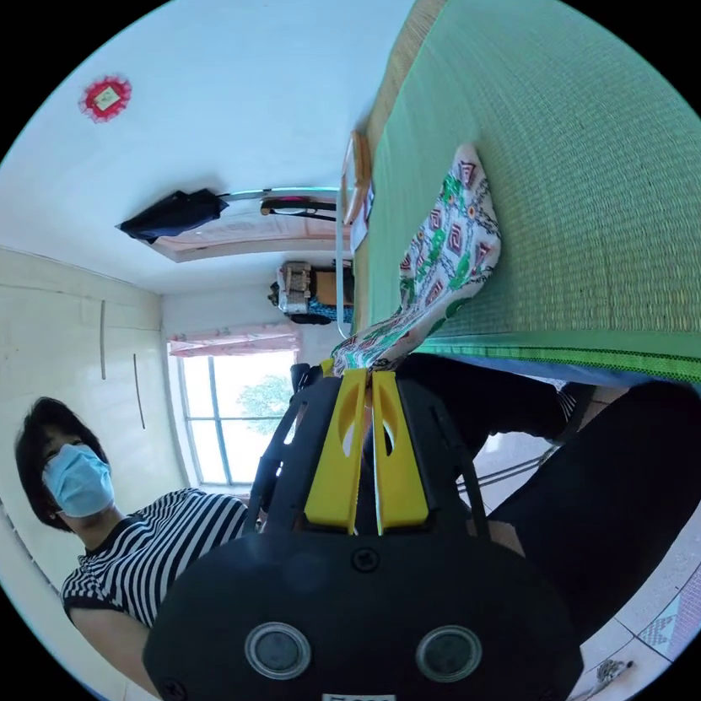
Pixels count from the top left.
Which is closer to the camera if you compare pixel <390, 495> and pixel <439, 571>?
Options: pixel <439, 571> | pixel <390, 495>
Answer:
pixel <439, 571>
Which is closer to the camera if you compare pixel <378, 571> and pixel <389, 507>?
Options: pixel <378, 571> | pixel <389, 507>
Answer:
pixel <378, 571>
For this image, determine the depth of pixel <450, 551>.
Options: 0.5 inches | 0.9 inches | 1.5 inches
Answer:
1.5 inches
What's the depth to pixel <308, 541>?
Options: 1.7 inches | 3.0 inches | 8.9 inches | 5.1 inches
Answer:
1.7 inches
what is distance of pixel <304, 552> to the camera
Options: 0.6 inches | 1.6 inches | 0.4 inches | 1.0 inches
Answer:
1.6 inches
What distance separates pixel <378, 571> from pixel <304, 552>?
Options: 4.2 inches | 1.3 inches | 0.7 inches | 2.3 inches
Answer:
0.7 inches
